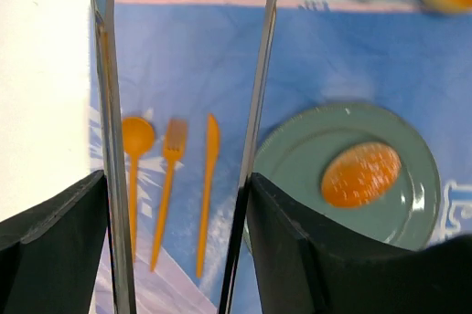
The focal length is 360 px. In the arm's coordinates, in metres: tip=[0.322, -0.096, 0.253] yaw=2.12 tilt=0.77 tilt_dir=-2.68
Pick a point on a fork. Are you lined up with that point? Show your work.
Fork: pixel (176, 136)
Spot straight below the gripper: (169, 126)
Gap right in the picture ~ 0.008 m
Gap up in the picture ~ -0.011 m
Picture right, in the arm's axes = (cos(yaw), sin(yaw)) = (cos(2.12), sin(2.12)) = (-0.522, 0.853)
Picture up, in the arm's axes = (-sin(yaw), cos(yaw)) = (-0.853, -0.522)
Move = gap right * picture right + gap up * picture up = 0.008 * (-0.522, 0.853) + (-0.011) * (-0.853, -0.522) = (0.005, 0.013) m
Target = tip + move = (0.322, -0.096) + (0.005, 0.013) = (0.327, -0.083) m
Distance to move = sqrt(0.005**2 + 0.013**2) = 0.014 m
Lined up (within 0.02 m)? 0.014 < 0.02, so yes
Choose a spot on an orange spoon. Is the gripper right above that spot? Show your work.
Orange spoon: pixel (137, 130)
Spot straight below the gripper: (169, 126)
Gap right in the picture ~ -0.033 m
Gap up in the picture ~ -0.003 m
Picture right, in the arm's axes = (cos(yaw), sin(yaw)) = (cos(2.12), sin(2.12)) = (-0.522, 0.853)
Picture up, in the arm's axes = (-sin(yaw), cos(yaw)) = (-0.853, -0.522)
Move = gap right * picture right + gap up * picture up = -0.033 * (-0.522, 0.853) + (-0.003) * (-0.853, -0.522) = (0.020, -0.027) m
Target = tip + move = (0.322, -0.096) + (0.020, -0.027) = (0.342, -0.123) m
Distance to move = sqrt(0.020**2 + (-0.027)**2) = 0.034 m
Lined up (within 0.02 m)? 0.034 >= 0.02, so no
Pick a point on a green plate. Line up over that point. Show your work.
Green plate: pixel (294, 156)
Spot straight below the gripper: (169, 126)
Gap right in the picture ~ 0.135 m
Gap up in the picture ~ -0.033 m
Picture right, in the arm's axes = (cos(yaw), sin(yaw)) = (cos(2.12), sin(2.12)) = (-0.522, 0.853)
Picture up, in the arm's axes = (-sin(yaw), cos(yaw)) = (-0.853, -0.522)
Move = gap right * picture right + gap up * picture up = 0.135 * (-0.522, 0.853) + (-0.033) * (-0.853, -0.522) = (-0.042, 0.132) m
Target = tip + move = (0.322, -0.096) + (-0.042, 0.132) = (0.280, 0.036) m
Distance to move = sqrt((-0.042)**2 + 0.132**2) = 0.139 m
Already lined up (within 0.02 m)? 0.139 >= 0.02, so no
